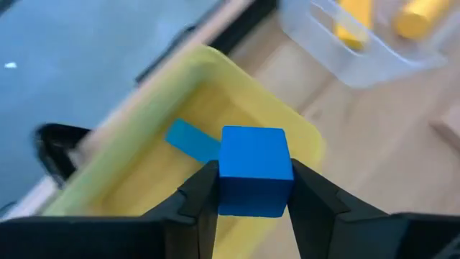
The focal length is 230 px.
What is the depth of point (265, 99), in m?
0.181
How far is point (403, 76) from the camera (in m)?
0.235
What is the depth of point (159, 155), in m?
0.228
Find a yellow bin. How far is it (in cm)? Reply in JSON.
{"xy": [237, 93], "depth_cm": 21.9}
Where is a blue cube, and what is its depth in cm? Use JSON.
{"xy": [253, 169], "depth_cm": 8.8}
